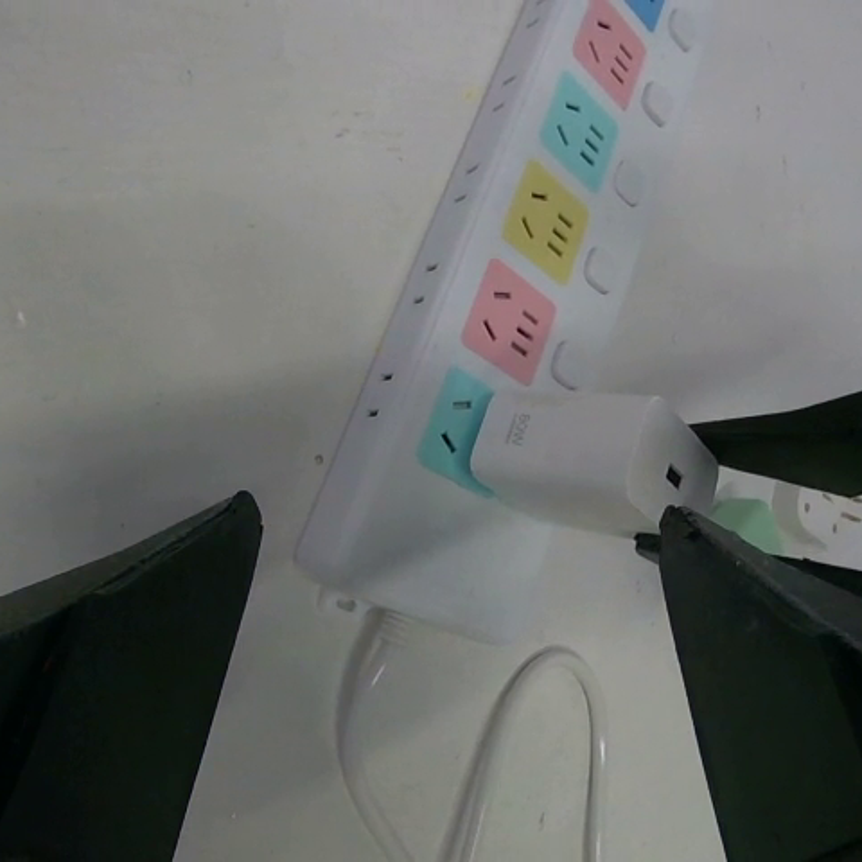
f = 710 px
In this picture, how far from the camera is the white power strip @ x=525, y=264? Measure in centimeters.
About 25.0 centimeters from the camera.
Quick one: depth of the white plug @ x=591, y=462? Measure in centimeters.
Maybe 19.4 centimeters.
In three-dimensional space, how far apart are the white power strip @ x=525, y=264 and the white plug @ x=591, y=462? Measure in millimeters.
That's roughly 89 millimeters.
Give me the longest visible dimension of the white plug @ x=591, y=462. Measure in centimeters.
I'd guess 7.6 centimeters.
